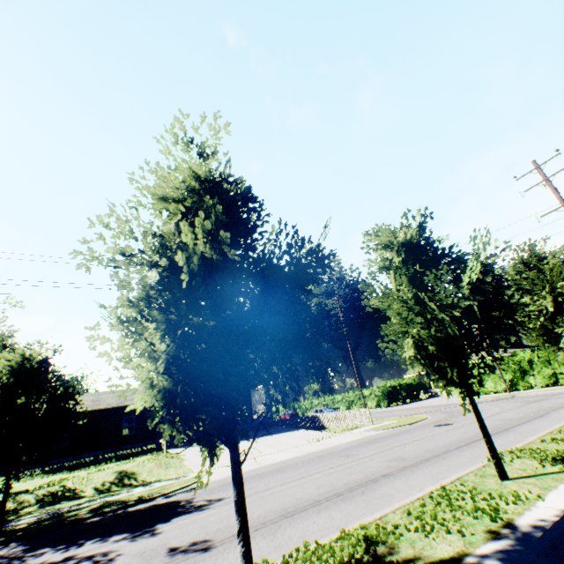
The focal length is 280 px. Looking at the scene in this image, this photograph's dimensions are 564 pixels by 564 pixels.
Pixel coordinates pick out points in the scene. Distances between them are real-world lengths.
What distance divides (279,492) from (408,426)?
12.2m

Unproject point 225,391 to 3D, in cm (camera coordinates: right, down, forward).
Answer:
(-76, 146, 375)

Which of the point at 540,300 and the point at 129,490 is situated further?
the point at 129,490

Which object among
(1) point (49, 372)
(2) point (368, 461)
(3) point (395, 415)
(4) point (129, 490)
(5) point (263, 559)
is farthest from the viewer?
(3) point (395, 415)

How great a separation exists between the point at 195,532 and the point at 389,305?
24.9 ft

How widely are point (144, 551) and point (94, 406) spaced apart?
24353 mm

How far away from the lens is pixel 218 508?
8.23m

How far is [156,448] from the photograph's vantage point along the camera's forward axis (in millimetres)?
26750

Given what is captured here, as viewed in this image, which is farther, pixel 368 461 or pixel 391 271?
pixel 368 461

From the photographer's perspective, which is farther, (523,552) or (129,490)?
(129,490)

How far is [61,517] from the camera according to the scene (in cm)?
1020

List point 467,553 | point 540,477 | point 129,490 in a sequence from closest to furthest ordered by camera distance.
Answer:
point 467,553, point 540,477, point 129,490

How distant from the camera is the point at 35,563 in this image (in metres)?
6.64

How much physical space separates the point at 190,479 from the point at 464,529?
12005mm

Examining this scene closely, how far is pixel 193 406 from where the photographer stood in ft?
13.6

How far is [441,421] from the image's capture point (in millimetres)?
17109

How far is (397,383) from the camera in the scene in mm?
42562

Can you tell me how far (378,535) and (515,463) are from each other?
482cm

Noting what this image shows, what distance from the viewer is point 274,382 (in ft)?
14.7

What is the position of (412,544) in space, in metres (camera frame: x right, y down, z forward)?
(2.02, 4.05, 4.35)

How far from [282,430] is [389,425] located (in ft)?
31.7

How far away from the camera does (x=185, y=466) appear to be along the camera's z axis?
17031 mm

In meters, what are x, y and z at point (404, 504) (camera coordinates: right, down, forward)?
(2.55, 4.62, 5.86)
